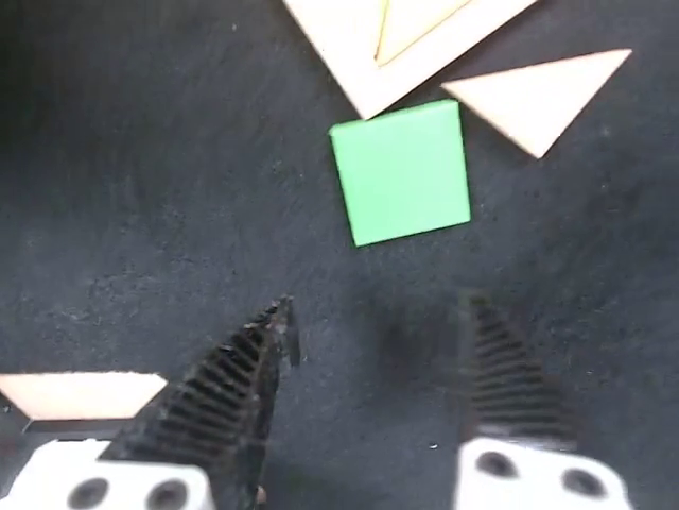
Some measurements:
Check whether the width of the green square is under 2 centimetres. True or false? false
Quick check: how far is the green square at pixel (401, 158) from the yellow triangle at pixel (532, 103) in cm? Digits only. 4.1
